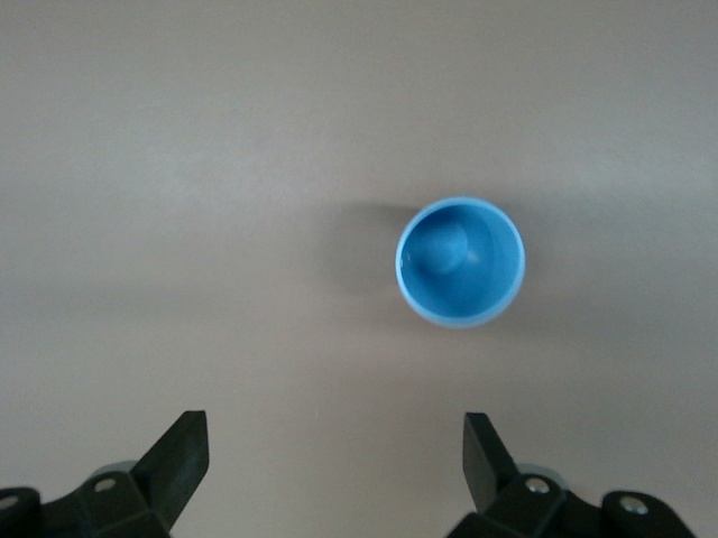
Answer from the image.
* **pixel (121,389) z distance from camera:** 399 millimetres
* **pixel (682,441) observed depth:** 404 millimetres
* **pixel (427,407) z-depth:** 400 millimetres
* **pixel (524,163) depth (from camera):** 360 millimetres
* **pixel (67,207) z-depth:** 369 millimetres
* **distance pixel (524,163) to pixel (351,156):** 144 millimetres
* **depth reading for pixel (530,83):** 348 millimetres
